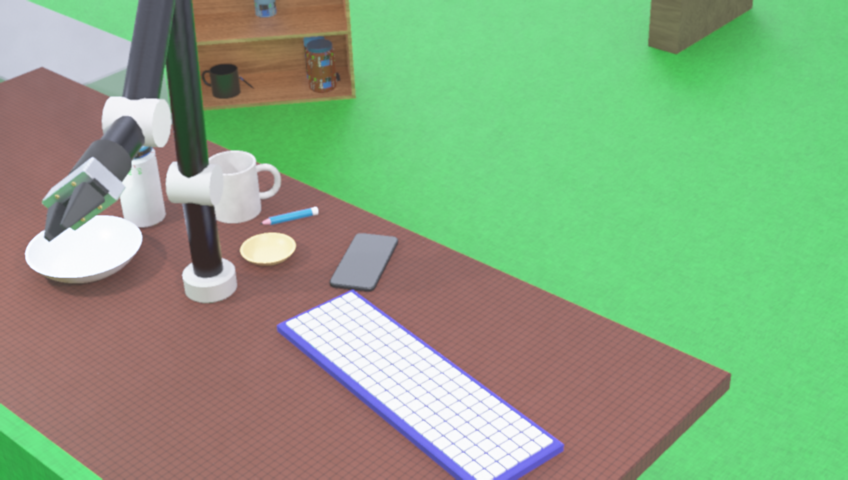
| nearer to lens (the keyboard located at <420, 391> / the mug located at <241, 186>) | the keyboard |
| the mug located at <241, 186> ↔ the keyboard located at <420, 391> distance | 0.54 m |
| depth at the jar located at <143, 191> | 1.92 m |
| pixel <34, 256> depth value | 1.85 m |
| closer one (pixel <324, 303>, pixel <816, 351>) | pixel <324, 303> |
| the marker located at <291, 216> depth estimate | 1.96 m |
